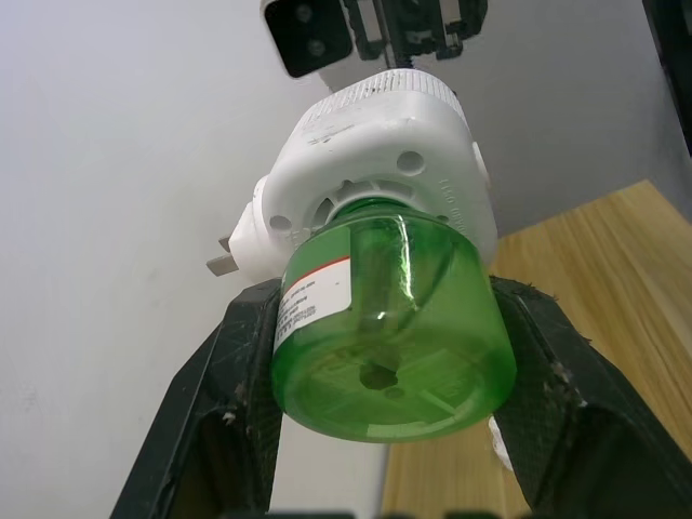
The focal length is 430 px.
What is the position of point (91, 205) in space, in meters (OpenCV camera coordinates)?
(-0.149, -0.031, 0.248)

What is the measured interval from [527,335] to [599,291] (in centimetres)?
36.7

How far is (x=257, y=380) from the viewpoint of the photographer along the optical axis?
67mm

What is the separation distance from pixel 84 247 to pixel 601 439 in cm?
25.3

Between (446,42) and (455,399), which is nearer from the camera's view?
(455,399)

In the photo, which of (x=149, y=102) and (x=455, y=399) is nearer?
(x=455, y=399)

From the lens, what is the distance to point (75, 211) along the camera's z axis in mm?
238

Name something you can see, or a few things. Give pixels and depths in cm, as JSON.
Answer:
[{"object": "green liquid bottle", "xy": [389, 331], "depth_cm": 6.2}]

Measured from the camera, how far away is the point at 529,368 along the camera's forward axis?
6.9 cm

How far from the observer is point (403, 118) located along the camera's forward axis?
0.085 m

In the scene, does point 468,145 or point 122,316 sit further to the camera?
point 122,316

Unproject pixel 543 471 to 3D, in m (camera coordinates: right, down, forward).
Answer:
(0.031, 0.033, 0.066)

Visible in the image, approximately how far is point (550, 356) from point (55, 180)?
266 mm

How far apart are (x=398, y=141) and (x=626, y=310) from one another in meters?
0.347

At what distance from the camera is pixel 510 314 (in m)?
0.076

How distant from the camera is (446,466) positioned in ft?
1.118

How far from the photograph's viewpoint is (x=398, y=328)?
62 mm

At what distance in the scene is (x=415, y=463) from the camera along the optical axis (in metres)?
0.360
